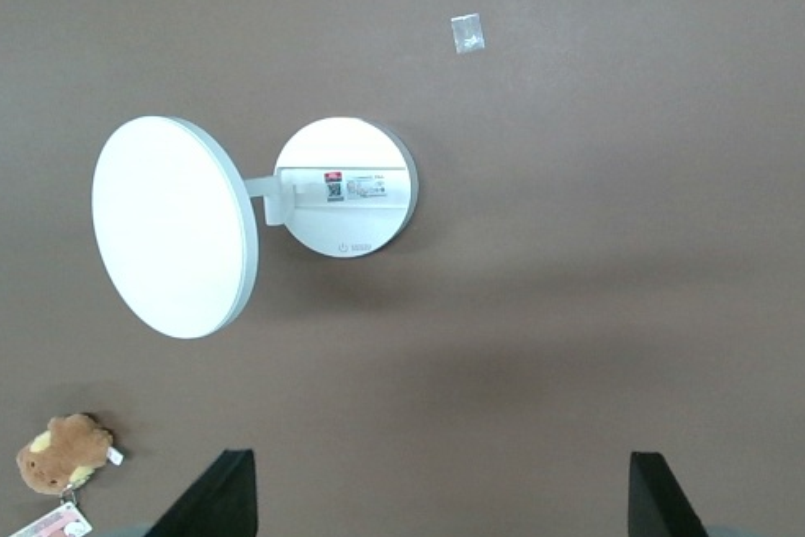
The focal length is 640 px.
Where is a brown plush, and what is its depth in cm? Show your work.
Pixel: (64, 455)
Endpoints: (43, 432), (89, 479)
Apparent size = √((89 − 43)² + (479 − 432)²) = 66 px
Real size ≈ 6.1 cm
Depth = focal length × real size / apparent size = 640 × 6.1 / 66 = 59.2 cm
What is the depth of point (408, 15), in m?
0.540
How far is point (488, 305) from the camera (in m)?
0.570
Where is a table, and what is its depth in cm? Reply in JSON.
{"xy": [445, 529], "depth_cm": 60.3}
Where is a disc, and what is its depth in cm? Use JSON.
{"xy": [172, 230], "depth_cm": 32.8}
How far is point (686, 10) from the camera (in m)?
0.525
